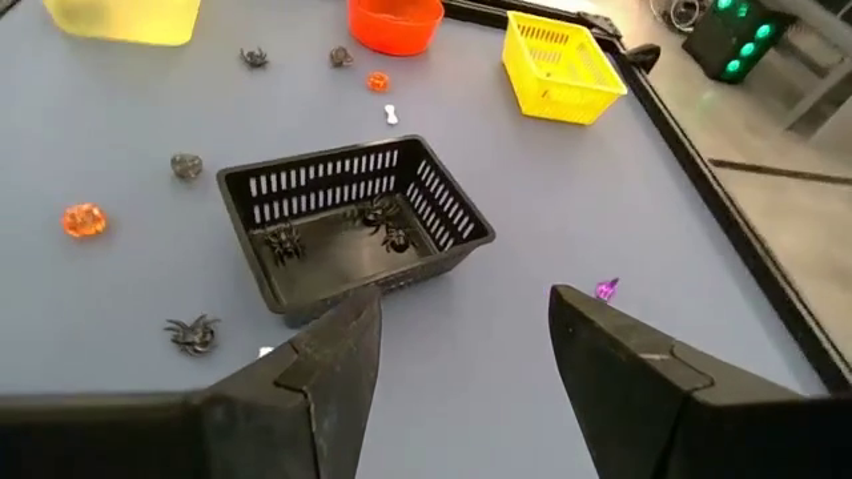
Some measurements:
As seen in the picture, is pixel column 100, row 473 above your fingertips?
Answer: No.
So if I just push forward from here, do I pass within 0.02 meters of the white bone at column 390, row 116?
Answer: No.
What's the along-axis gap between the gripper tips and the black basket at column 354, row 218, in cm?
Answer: 23.2 centimeters.
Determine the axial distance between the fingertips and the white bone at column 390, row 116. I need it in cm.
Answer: 35.6 centimeters.
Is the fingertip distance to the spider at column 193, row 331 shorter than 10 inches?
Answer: Yes.
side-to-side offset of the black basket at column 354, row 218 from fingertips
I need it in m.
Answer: Left: 0.064 meters.
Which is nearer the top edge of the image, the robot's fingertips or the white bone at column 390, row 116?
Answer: The white bone at column 390, row 116.
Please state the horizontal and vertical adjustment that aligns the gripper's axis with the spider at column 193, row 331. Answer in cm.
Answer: Left: 14.8 centimeters, down: 8.8 centimeters.
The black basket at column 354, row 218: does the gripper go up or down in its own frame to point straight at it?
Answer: Down.
